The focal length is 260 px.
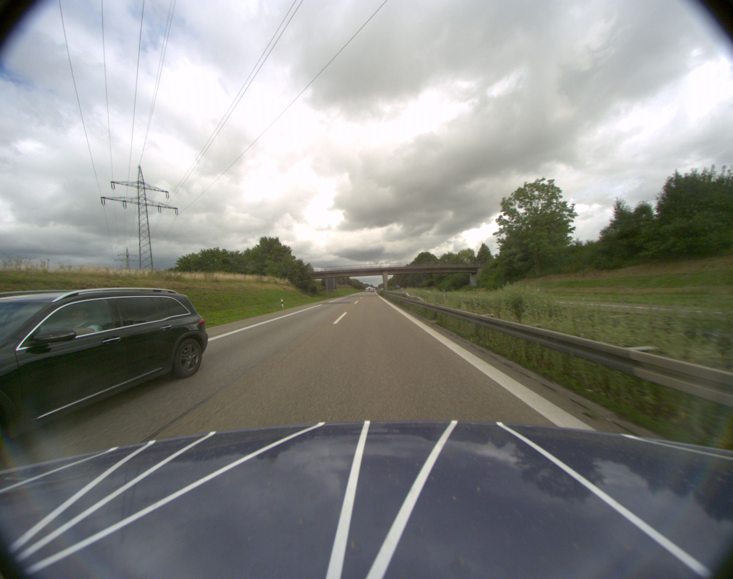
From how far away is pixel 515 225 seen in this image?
3395 cm

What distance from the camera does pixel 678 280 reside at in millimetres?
17160

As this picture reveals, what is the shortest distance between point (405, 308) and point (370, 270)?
41920 millimetres

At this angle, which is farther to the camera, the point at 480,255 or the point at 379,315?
the point at 480,255

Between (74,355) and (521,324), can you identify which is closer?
(74,355)

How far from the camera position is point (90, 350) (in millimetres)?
3079

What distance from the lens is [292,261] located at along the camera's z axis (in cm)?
5113

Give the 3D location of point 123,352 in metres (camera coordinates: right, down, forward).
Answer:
(-3.37, 0.83, 3.55)

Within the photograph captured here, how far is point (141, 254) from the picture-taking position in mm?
62303

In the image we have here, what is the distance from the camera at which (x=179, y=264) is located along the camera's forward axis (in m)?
60.3

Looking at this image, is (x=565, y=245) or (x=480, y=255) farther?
(x=480, y=255)

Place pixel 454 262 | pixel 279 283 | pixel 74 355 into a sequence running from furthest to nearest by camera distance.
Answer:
pixel 454 262, pixel 279 283, pixel 74 355

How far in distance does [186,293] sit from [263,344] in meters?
13.3

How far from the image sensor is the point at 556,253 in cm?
3042

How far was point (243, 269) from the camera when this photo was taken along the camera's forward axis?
58.0 m

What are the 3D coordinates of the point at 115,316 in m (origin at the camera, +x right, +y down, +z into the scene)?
(-3.91, 0.37, 3.99)

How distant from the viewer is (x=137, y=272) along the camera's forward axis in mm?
16338

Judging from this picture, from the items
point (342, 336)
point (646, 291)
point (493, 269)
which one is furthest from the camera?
point (493, 269)

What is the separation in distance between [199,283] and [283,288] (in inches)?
699

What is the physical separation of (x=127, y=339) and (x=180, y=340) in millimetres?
1011

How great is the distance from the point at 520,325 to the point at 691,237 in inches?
808

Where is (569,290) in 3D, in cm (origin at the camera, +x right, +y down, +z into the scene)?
(1988, -17, 2544)

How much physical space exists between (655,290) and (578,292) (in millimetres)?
6244
